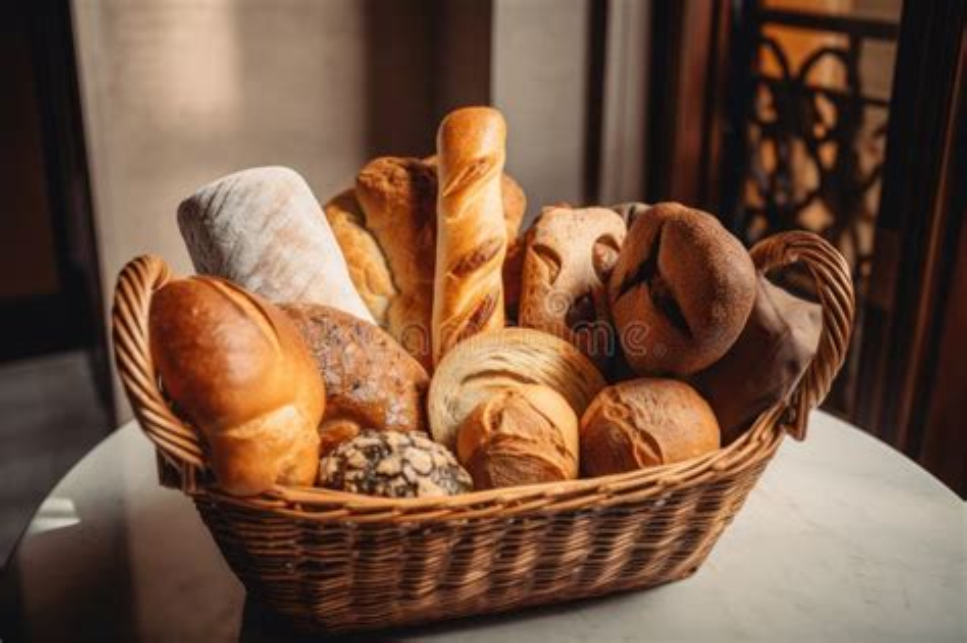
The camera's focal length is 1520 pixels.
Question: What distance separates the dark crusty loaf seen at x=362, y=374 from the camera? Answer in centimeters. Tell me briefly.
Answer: About 115.3 cm from the camera.

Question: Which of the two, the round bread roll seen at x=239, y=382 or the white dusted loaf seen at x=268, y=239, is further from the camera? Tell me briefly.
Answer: I think the white dusted loaf.

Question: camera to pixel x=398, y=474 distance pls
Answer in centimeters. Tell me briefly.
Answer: It's about 104.2 cm away.

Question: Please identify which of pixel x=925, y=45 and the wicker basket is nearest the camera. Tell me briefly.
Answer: The wicker basket.

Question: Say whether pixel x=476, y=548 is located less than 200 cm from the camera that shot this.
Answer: yes

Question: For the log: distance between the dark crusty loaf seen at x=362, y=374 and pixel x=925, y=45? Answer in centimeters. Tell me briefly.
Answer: Straight line: 70.8 cm.

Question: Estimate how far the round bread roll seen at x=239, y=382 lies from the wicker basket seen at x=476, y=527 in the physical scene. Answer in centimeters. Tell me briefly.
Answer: The distance is about 18.5 cm.

